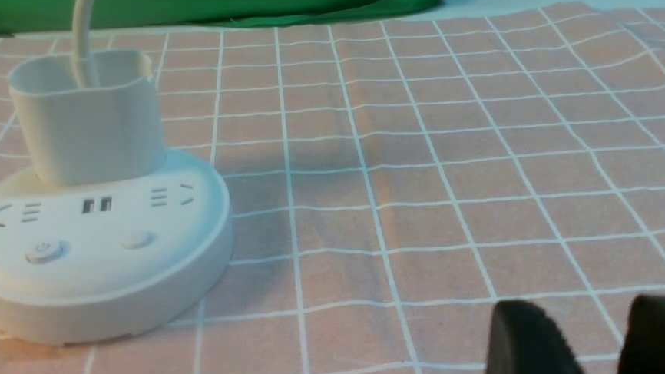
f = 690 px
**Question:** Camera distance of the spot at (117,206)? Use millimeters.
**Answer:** ~353 millimeters

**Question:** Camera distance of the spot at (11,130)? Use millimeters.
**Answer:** ~465 millimeters

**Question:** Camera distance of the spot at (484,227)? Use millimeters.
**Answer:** ~386 millimeters

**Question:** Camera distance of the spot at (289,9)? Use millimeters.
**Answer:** ~614 millimeters

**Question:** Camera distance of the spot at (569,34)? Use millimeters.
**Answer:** ~583 millimeters

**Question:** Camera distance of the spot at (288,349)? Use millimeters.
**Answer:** ~316 millimeters

